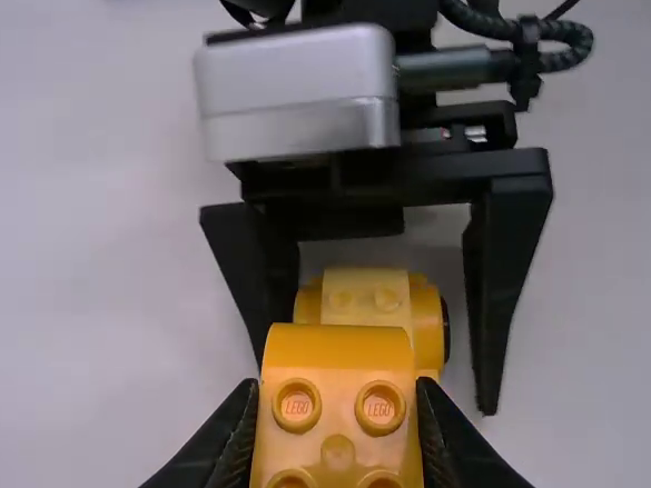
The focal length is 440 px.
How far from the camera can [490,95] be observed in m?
0.26

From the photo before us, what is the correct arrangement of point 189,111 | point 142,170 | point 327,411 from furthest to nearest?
point 189,111
point 142,170
point 327,411

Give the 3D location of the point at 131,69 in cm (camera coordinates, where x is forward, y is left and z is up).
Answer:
(33.5, 15.0, 13.5)

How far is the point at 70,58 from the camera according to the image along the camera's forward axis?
1.166ft

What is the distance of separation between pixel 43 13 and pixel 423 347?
1.526 ft

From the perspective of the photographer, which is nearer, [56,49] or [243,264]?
[243,264]

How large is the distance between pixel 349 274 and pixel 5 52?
0.39 m

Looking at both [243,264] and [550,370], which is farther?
[550,370]

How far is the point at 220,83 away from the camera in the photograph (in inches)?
3.54

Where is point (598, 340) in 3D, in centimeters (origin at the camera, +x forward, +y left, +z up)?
(17.8, -11.4, -4.0)

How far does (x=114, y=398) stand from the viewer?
186 mm

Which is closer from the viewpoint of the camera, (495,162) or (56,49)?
(495,162)

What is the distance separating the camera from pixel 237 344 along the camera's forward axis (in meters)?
0.20

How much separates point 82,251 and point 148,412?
0.341ft

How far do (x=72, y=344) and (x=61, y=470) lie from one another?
0.06 meters

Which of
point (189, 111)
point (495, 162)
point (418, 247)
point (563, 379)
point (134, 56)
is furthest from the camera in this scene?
point (134, 56)

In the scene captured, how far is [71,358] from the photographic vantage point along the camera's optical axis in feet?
0.66

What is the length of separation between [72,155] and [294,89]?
10.06 inches

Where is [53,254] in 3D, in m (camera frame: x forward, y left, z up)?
(0.237, 0.149, -0.005)

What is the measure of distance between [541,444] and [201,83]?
0.543 ft

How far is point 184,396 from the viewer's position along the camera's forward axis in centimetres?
18.4

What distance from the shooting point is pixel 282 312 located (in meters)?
0.17

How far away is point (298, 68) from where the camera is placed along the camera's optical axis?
8.6 centimetres
